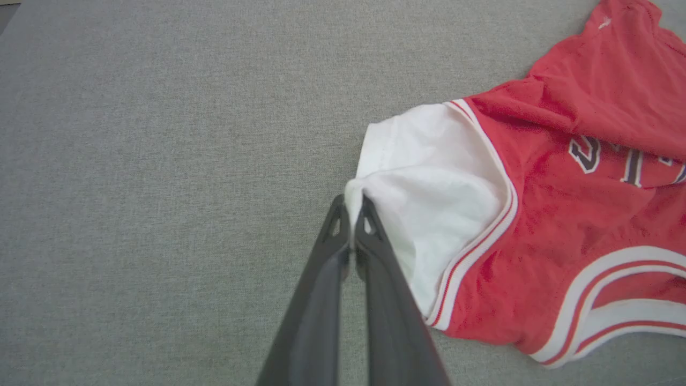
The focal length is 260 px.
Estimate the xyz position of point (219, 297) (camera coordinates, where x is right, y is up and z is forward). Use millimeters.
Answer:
(-74, -69, 156)

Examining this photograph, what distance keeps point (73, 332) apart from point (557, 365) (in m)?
0.290

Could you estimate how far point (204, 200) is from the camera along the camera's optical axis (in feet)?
0.564

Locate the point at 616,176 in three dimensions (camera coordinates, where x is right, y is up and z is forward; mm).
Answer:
(196, 5, 177)

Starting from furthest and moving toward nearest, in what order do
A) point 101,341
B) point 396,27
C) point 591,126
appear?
1. point 396,27
2. point 591,126
3. point 101,341

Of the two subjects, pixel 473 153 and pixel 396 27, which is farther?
pixel 396 27

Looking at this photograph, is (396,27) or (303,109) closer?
(303,109)

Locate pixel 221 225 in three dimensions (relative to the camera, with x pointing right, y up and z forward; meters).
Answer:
(-0.078, -0.027, 0.167)

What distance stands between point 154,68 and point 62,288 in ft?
0.555

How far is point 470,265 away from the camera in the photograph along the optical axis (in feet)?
0.505

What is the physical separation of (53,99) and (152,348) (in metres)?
0.213

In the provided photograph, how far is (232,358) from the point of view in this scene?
14.9 centimetres

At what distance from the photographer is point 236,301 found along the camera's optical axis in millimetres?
156

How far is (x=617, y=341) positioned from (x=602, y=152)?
12.8cm

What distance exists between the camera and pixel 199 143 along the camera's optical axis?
0.184 meters

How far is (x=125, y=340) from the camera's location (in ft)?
0.484

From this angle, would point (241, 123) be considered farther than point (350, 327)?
Yes

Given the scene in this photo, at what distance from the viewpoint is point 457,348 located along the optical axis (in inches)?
6.11

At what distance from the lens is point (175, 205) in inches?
6.72

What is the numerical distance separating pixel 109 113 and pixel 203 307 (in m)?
0.163

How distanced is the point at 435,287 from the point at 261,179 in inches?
5.04

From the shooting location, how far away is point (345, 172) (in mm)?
178

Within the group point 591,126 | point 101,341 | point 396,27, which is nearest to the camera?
point 101,341
